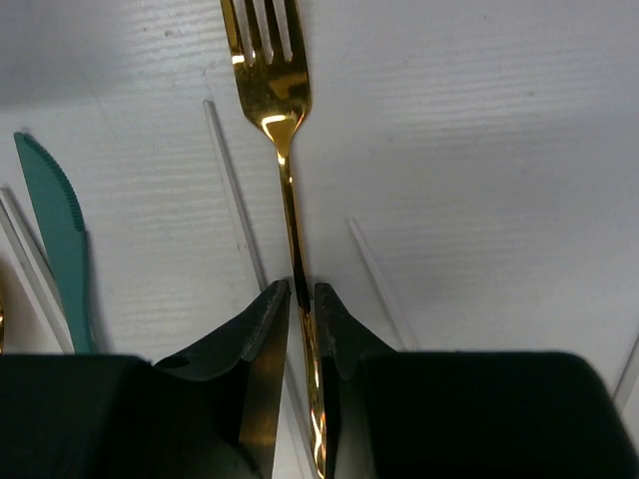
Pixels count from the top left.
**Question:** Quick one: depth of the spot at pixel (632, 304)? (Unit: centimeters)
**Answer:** 15.1 cm

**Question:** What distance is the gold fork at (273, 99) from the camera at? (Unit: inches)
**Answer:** 5.0 in

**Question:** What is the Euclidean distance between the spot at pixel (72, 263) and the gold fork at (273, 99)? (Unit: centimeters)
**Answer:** 9.5 cm

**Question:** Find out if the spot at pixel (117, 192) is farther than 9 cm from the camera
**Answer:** yes

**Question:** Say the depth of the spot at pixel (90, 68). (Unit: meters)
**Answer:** 0.124 m

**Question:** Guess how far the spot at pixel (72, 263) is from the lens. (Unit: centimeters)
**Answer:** 14.3 cm

